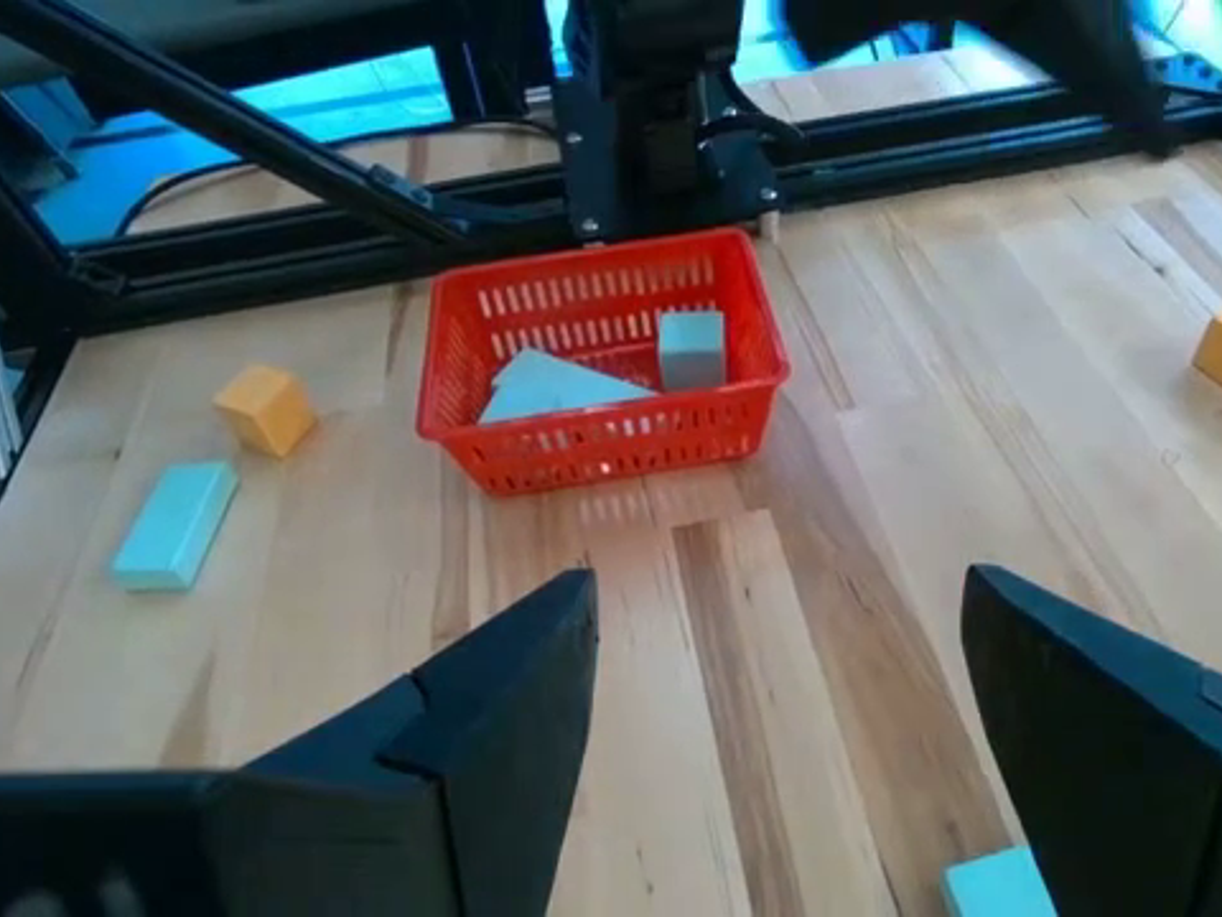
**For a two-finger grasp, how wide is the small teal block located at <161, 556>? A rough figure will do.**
About 3 cm, judging by the image.

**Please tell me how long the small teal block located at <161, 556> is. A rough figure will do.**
6 cm end to end.

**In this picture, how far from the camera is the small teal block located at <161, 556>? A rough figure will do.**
Its depth is about 35 cm.

